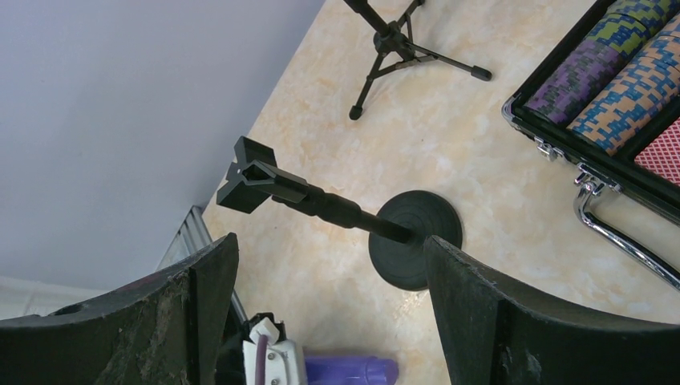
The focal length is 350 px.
Left or right: where is the round-based stand seen at [418, 210] relative to the jaws?
right
How far should I advance the hand so its fingertips are level with the round-based stand seen at [418, 210]? Answer in centimetres. Round it. Don't use digits.
fifteen centimetres
